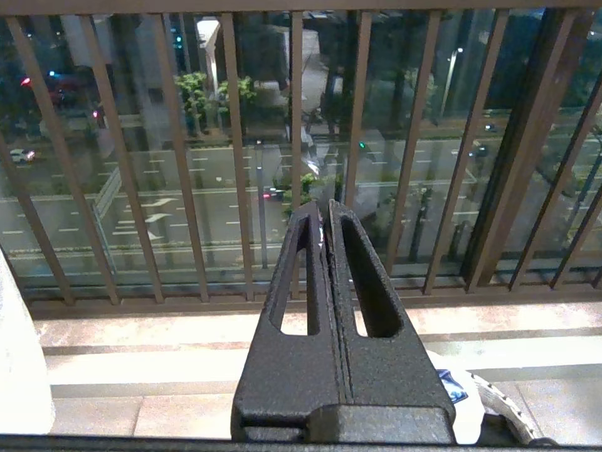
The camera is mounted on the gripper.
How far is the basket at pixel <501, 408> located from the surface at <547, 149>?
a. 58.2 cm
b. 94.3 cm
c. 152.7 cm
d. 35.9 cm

a.

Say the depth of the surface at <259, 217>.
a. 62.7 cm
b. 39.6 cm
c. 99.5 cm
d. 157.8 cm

c.

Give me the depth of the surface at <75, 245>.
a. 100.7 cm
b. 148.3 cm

a.

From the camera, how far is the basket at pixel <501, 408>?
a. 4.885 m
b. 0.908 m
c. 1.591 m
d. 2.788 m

b.

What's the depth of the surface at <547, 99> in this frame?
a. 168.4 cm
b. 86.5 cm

b.

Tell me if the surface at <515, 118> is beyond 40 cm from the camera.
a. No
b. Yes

b.

